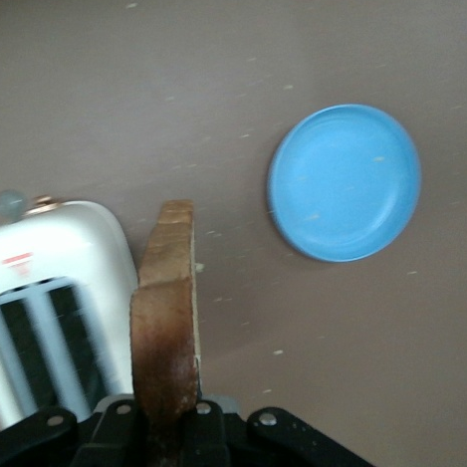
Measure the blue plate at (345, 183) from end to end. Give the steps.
True span ≈ 19.8 cm
Endpoints: (344, 105), (344, 261)
Span in the image = 261 - 105 = 156 px
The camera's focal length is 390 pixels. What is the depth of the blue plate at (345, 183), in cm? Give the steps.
Distance = focal length × true span / span in the image = 390 × 19.8 / 156 = 49.5 cm
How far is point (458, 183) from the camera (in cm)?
53.5
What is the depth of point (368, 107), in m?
0.473
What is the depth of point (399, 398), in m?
0.568
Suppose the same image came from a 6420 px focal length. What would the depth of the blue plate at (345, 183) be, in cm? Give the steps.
Distance = focal length × true span / span in the image = 6420 × 19.8 / 156 = 814.8 cm
